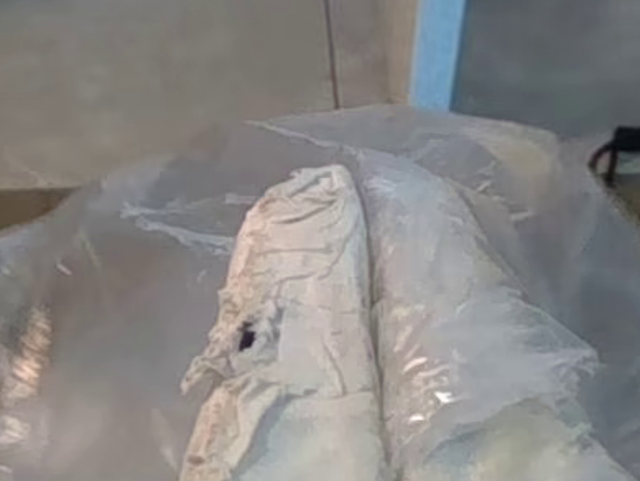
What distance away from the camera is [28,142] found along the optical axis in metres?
1.077

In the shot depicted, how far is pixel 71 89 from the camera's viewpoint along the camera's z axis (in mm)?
1129

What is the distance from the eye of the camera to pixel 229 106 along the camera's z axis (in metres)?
1.103

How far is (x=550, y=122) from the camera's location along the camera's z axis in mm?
1118

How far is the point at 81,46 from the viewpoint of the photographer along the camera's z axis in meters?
1.181

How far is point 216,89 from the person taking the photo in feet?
3.724

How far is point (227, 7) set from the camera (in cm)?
123.3

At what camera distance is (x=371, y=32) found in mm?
1210
